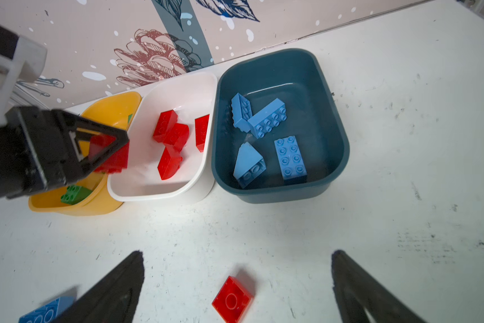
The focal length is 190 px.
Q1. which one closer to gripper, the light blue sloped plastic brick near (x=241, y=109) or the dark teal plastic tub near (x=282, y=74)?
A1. closer: the light blue sloped plastic brick

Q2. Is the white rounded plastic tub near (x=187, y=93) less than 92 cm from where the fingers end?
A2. Yes.

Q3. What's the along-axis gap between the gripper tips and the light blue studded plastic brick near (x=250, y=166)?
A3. About 16.6 cm.

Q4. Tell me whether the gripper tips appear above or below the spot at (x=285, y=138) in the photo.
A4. In the photo, the gripper tips are below the spot at (x=285, y=138).

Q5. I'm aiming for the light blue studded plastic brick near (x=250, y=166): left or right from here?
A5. Pretty sure it's right.

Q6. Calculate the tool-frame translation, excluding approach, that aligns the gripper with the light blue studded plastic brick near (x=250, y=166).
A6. The gripper should go 2.1 cm right and 4.9 cm down.

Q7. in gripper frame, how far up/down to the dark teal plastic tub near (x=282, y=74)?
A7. The up/down move of the end effector in its own frame that lines it up with the dark teal plastic tub near (x=282, y=74) is 4.7 cm up.

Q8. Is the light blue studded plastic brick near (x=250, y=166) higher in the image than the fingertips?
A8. Yes.

